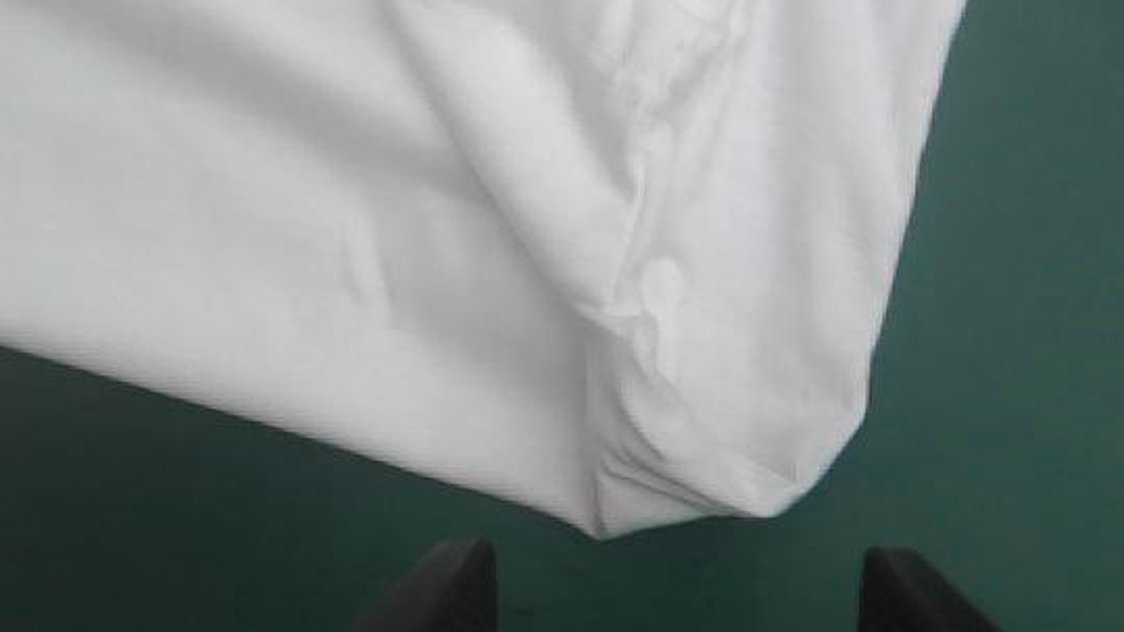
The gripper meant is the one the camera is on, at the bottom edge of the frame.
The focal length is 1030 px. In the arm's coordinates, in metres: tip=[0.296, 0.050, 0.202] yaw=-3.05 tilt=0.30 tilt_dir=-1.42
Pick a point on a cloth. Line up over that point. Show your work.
Cloth: pixel (511, 197)
Where the gripper would land: (678, 468)
Error right in the image ≈ -0.039 m
Error up in the image ≈ 0.059 m
Image right, in the arm's axes = (cos(yaw), sin(yaw)) = (cos(-3.05), sin(-3.05)) = (-0.996, -0.091)
Image up, in the arm's axes = (-sin(yaw), cos(yaw)) = (0.091, -0.996)
Move = error right × image right + error up × image up = -0.039 × (-0.996, -0.091) + 0.059 × (0.091, -0.996) = (0.044, -0.055) m
Goal = tip + move = (0.296, 0.050) + (0.044, -0.055) = (0.340, -0.005) m
Distance to move = √(0.044² + (-0.055)²) = 0.070 m
Lined up before the move (within 0.02 m)? 0.070 ≥ 0.02, so no
